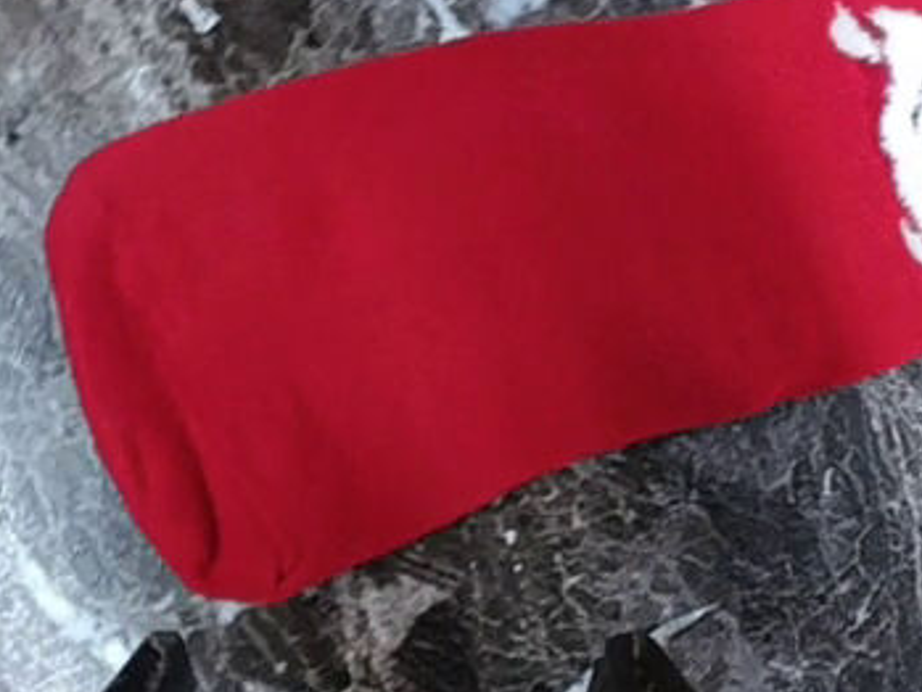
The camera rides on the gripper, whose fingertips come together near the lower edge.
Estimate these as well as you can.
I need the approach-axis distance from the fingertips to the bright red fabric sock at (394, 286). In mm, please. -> 83 millimeters
